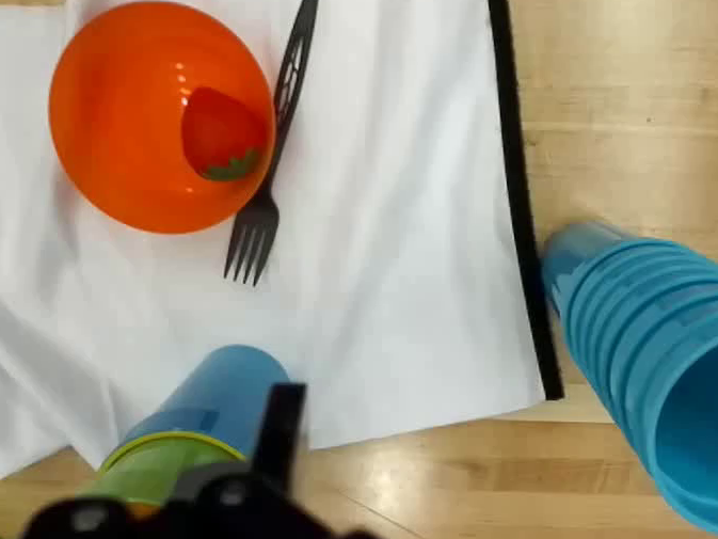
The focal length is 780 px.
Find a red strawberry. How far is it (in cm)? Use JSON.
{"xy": [217, 127], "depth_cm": 41.4}
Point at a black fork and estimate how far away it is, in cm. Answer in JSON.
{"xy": [256, 222], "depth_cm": 46.5}
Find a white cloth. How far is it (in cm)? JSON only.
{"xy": [403, 165], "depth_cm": 45.4}
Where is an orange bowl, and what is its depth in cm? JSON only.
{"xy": [126, 111], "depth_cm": 44.0}
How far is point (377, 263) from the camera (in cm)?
47.3
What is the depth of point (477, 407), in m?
0.50
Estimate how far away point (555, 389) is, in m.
0.49
